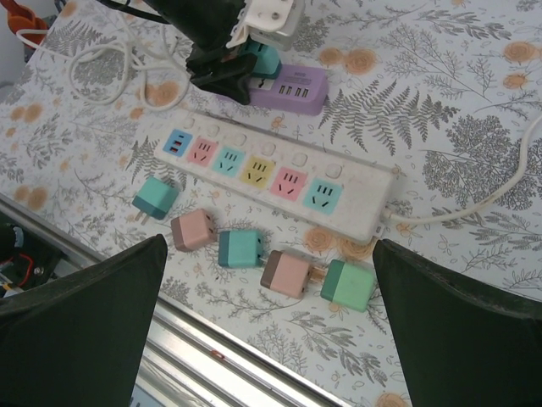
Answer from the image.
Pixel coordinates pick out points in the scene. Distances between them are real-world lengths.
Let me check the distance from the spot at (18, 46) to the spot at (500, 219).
Roughly 916 mm.
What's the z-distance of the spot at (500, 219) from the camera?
Roughly 327 mm.
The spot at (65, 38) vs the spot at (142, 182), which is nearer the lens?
The spot at (142, 182).
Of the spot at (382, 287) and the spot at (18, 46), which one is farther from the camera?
The spot at (18, 46).
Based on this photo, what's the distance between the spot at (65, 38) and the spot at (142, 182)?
Roughly 400 mm.
